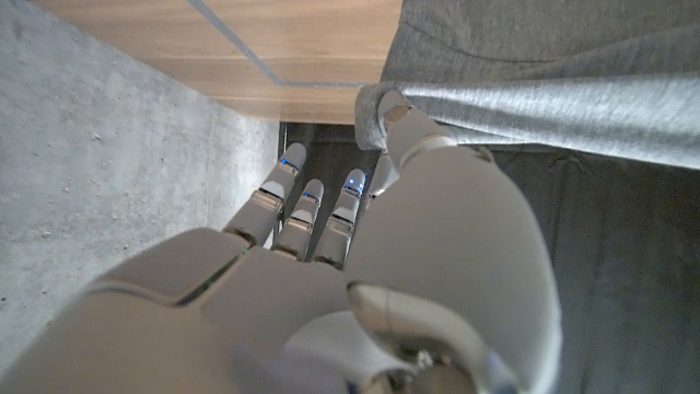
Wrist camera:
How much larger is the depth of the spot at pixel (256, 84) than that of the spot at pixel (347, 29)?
7.2 in
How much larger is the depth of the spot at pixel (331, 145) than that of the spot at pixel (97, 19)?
15.7 in
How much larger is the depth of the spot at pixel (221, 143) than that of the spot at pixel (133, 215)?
7.1 in
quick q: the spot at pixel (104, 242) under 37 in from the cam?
yes
